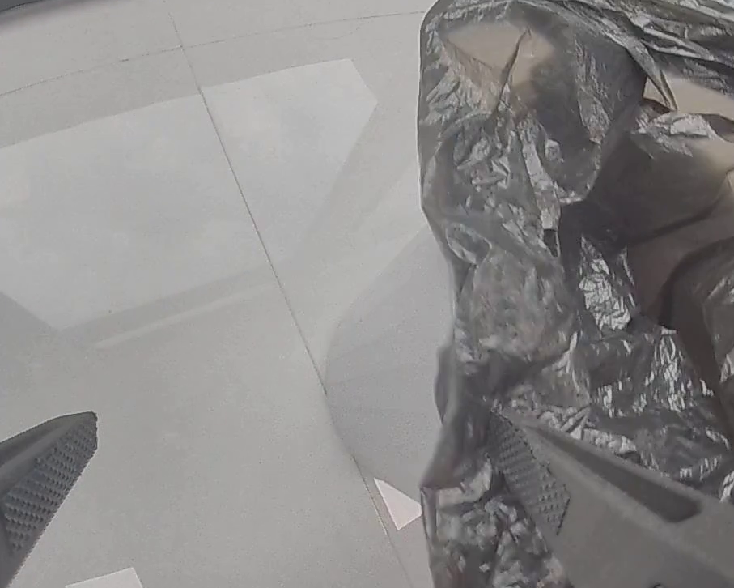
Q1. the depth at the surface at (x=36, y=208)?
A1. 272 millimetres

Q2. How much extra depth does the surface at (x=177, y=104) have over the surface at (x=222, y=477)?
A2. 53 millimetres

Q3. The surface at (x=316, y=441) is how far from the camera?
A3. 315 millimetres

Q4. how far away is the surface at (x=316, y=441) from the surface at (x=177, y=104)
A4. 321 millimetres

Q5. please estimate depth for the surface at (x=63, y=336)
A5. 264 millimetres

